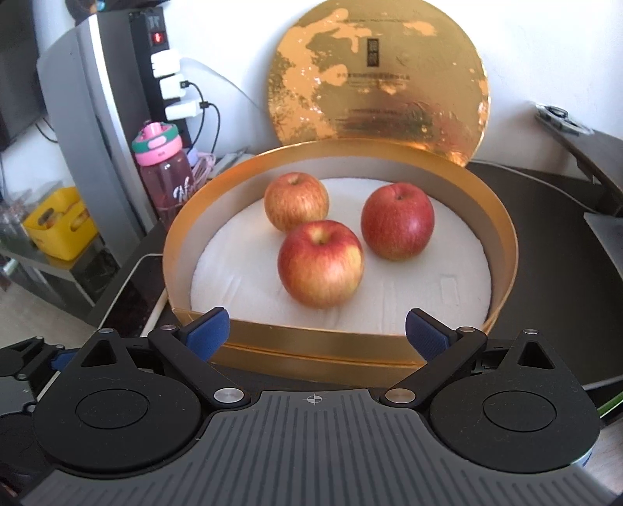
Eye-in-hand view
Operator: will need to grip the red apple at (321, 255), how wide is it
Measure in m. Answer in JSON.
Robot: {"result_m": 0.075}
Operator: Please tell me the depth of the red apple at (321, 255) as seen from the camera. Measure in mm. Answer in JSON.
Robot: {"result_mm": 237}
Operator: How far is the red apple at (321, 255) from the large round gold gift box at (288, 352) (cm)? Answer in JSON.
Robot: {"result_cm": 8.2}
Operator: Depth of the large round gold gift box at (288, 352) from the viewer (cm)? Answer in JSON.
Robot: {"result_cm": 20.5}
